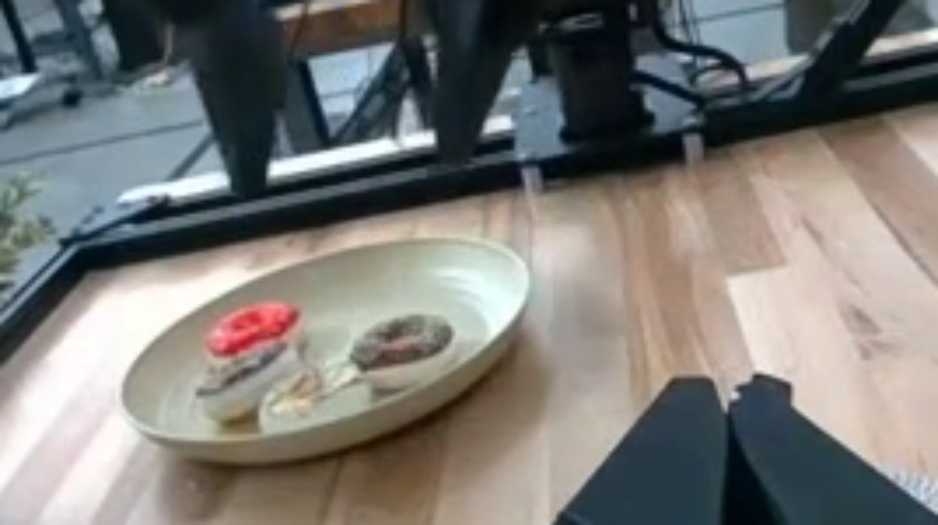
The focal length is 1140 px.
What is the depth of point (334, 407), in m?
0.522
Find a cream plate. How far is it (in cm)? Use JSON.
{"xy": [418, 274], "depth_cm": 64.1}
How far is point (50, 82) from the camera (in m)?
4.111
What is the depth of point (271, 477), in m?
0.484
